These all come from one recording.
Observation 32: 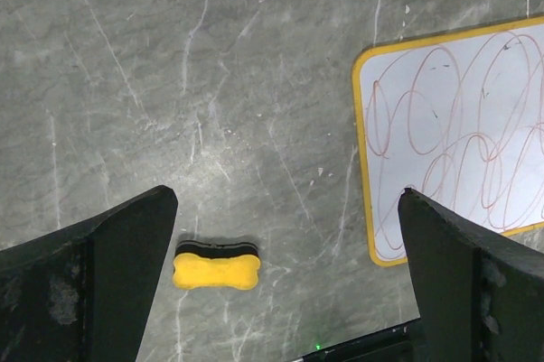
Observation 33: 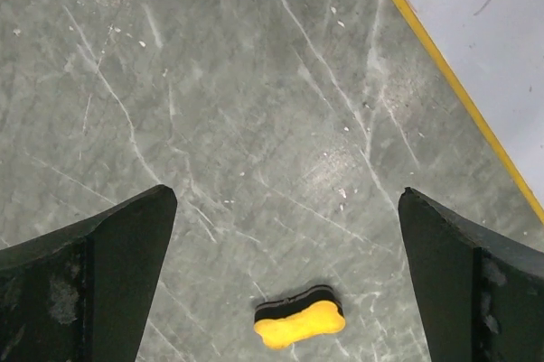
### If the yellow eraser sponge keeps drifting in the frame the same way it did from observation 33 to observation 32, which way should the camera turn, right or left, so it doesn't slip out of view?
Left

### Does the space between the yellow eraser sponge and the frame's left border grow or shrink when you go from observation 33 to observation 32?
Shrink

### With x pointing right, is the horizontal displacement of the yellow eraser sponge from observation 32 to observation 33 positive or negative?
Positive

